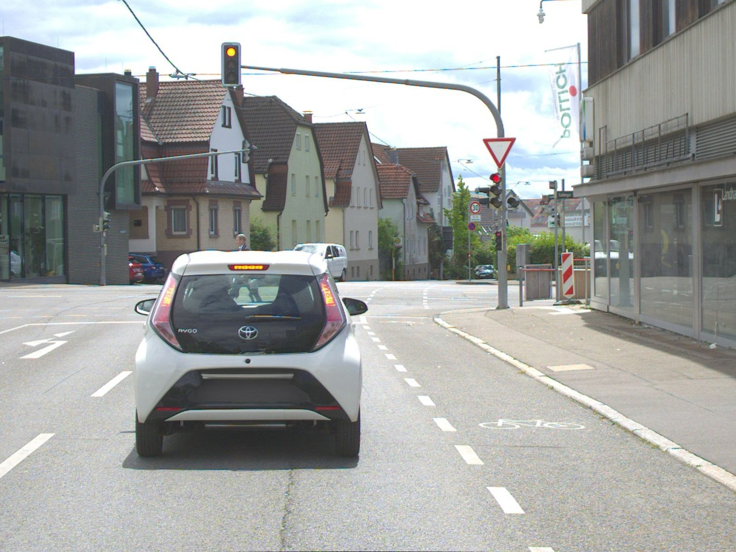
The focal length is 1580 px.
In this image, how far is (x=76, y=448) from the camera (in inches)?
465

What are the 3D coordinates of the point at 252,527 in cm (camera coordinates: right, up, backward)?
(-63, -138, -867)

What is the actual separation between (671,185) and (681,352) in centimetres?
360

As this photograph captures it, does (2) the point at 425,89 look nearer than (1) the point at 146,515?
No

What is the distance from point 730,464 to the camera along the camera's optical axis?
36.9ft

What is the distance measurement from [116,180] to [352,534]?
61036mm

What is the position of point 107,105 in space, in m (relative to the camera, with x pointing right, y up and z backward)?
(-11.80, 7.68, -71.32)

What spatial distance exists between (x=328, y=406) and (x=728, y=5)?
1348cm

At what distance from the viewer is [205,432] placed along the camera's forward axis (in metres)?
10.6

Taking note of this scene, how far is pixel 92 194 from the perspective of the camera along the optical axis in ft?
229

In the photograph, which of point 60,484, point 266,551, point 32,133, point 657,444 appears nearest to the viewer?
point 266,551

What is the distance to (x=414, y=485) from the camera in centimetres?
1024

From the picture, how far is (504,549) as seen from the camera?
318 inches

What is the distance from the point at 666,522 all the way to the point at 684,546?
2.25 ft

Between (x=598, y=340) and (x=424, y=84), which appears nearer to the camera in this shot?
(x=598, y=340)

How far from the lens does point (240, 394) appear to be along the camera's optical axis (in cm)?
1071

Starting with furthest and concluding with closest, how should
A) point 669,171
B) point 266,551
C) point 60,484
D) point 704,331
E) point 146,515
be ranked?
point 669,171, point 704,331, point 60,484, point 146,515, point 266,551

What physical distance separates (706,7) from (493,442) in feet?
39.4

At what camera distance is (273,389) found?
422 inches

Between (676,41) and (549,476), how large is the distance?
16.0m

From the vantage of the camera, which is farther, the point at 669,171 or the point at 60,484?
the point at 669,171

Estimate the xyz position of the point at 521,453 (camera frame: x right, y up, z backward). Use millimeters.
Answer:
(1164, -1337, -11971)

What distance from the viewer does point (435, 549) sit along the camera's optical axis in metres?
8.15
